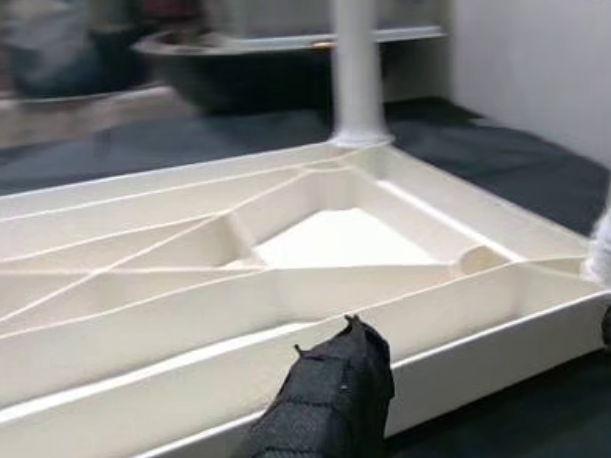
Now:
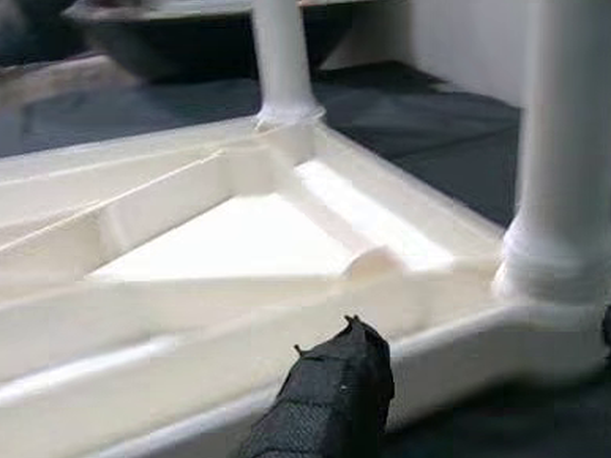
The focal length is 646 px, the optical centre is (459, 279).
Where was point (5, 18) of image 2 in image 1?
[80, 52]
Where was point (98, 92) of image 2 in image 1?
[164, 120]
